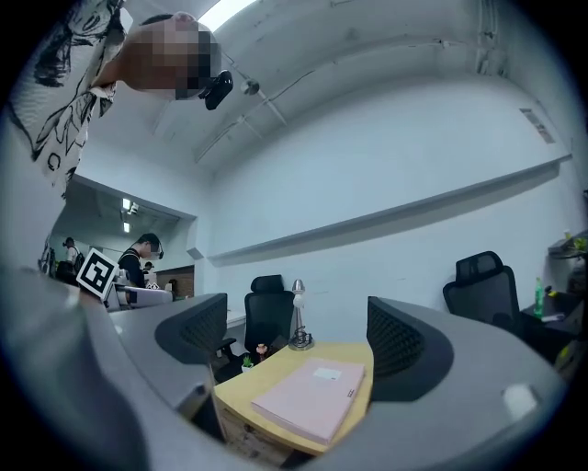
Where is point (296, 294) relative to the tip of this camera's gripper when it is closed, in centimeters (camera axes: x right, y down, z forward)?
(1.5, 24.0, 49.6)

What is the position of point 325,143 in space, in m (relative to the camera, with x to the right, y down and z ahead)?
(0.308, -0.860, 1.224)

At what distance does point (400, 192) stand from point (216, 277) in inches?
94.41

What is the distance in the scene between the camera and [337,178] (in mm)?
1084

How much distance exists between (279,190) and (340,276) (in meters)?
0.986

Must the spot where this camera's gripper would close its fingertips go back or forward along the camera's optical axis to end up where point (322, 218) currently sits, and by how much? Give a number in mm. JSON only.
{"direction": "forward", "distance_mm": 969}

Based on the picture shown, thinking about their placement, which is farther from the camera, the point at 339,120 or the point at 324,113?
the point at 324,113

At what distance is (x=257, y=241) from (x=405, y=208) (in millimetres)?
1323

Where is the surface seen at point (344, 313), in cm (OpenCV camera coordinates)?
(38.9, 64.5, 96.3)

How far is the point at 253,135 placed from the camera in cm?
179.2

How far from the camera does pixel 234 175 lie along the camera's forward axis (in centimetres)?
194.1

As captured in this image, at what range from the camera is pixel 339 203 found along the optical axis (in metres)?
1.032

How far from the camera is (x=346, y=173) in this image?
105.3 centimetres

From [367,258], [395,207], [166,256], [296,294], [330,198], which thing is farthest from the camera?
[166,256]

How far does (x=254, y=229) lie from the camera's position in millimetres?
1443

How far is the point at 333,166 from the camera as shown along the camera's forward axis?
1.126 meters

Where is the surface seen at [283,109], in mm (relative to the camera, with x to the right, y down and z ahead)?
(-145, -1592, 1465)

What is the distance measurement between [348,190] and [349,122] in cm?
80.3

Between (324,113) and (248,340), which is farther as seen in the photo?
(324,113)

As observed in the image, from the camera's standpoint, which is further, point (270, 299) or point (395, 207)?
point (270, 299)

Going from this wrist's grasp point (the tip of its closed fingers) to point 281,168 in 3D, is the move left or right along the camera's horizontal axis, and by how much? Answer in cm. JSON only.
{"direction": "left", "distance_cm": 13.5}

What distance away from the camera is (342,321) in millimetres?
952

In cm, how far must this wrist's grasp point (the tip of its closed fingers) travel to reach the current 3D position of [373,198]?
102.6

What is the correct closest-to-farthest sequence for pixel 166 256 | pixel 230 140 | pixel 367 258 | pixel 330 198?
pixel 367 258 → pixel 330 198 → pixel 230 140 → pixel 166 256

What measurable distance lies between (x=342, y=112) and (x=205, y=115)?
6.149ft

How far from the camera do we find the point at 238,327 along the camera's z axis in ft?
4.585

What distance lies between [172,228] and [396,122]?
5.474 m
